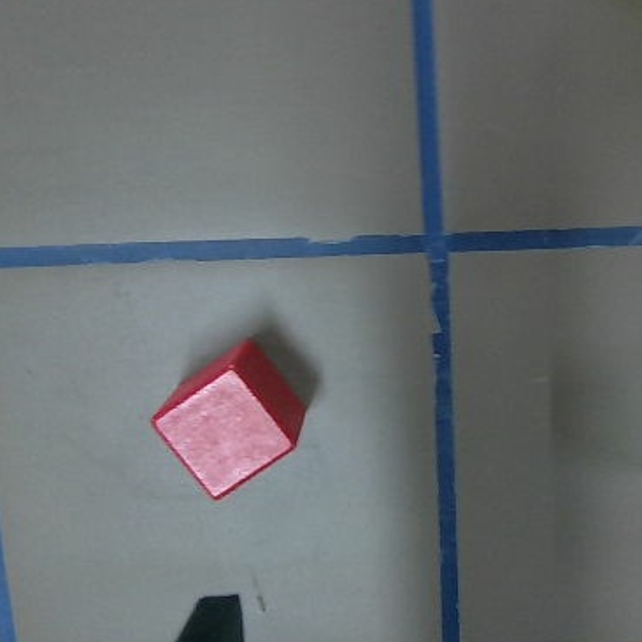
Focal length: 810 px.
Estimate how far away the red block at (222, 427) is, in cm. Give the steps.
Physical size: about 6.4 cm
Edges: (180, 459), (284, 381)
Size in the image = sqrt((284 - 180)^2 + (459 - 381)^2) = 130 px
Distance = focal length * physical size / size in the image = 810 * 6.4 / 130 = 39.9 cm
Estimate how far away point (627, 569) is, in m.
0.452
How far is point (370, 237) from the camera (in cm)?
40.7
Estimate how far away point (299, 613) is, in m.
0.448
